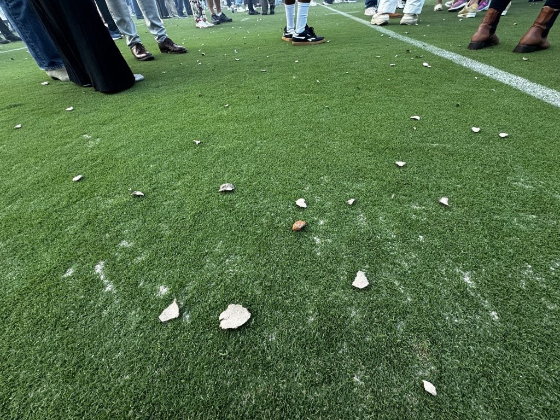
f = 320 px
- What's the real length of the brown leather boot near column 486, row 31, longest dimension (feet)?
- 1 ft.
- Which is closest to the camera between the black shoe near column 307, row 38 and the brown leather boot near column 486, row 31?
- The brown leather boot.
- What is the depth value of the shoe sole near column 307, row 42 (feet)?
- 8 ft.
